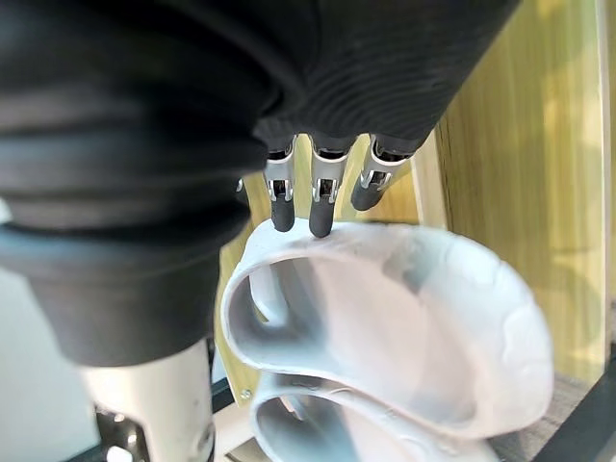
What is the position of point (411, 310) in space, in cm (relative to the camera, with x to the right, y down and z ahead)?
(5.3, 3.3, 13.9)

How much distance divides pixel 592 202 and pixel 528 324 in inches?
5.64

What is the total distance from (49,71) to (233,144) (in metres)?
0.02

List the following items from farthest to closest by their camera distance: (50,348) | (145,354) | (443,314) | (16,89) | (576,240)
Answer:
(50,348)
(576,240)
(443,314)
(145,354)
(16,89)

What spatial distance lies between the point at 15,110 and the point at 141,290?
1.12 inches

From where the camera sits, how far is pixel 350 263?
0.15m

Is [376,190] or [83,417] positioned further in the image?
[83,417]

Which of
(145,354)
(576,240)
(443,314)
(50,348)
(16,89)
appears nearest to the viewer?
(16,89)

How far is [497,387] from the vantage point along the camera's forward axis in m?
0.12

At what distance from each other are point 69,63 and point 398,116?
0.06 m

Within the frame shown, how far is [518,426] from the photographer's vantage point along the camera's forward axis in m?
0.11

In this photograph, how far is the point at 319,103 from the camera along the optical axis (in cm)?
6.1

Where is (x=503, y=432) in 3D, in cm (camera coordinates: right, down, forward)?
(8.4, 7.9, 11.8)

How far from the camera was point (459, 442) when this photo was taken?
0.434 ft

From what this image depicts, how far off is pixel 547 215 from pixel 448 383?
0.522ft

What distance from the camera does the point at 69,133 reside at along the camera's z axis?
3.6 centimetres

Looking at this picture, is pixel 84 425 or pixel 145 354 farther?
pixel 84 425

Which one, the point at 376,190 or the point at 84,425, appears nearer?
the point at 376,190

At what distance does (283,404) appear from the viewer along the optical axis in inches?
8.72

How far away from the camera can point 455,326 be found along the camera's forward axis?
12.1 cm

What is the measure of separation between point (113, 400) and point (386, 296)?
12.2 cm

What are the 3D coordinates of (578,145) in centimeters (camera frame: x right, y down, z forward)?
(18.0, -6.2, 18.4)

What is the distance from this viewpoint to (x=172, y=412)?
5.9 cm
